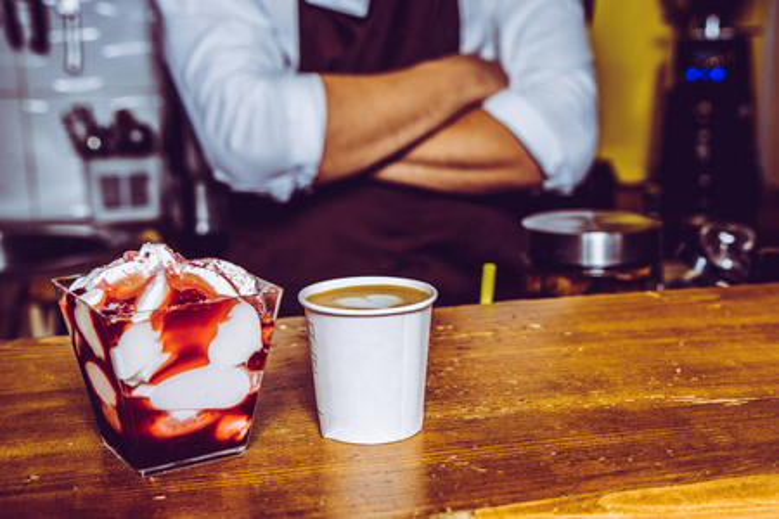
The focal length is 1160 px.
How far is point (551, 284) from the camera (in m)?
1.003
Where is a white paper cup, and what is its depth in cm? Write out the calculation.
Pixel: (369, 364)
Edges: (366, 277), (373, 442)
Span in the image = sqrt((373 - 366)**2 + (442 - 277)**2) = 165 px
Actual span ~ 9.4 cm
Depth = focal length * actual span / span in the image = 1160 * 9.4 / 165 = 66.1 cm
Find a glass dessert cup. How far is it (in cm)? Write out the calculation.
Pixel: (173, 374)
Edges: (83, 378), (263, 369)
Span in the image = sqrt((263 - 83)**2 + (378 - 369)**2) = 180 px
Actual span ~ 9.8 cm
Depth = focal length * actual span / span in the image = 1160 * 9.8 / 180 = 63.2 cm
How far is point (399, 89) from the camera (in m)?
1.137
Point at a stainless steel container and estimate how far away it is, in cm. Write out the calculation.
Pixel: (591, 253)
Edges: (527, 253), (660, 251)
Span in the image = sqrt((660 - 527)**2 + (253 - 251)**2) = 133 px
Actual span ~ 11.1 cm
Depth = focal length * actual span / span in the image = 1160 * 11.1 / 133 = 96.8 cm
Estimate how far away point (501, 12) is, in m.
1.254
